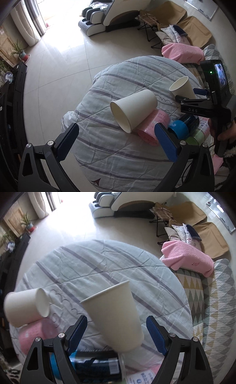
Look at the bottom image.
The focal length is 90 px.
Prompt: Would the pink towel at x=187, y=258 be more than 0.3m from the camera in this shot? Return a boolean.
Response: True

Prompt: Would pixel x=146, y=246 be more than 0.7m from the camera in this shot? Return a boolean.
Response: True

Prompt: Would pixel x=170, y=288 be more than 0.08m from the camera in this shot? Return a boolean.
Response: True

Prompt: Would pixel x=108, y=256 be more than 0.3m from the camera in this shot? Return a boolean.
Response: False

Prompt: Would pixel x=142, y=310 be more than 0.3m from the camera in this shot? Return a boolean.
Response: False

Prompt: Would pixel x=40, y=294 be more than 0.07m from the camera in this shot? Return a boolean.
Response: True

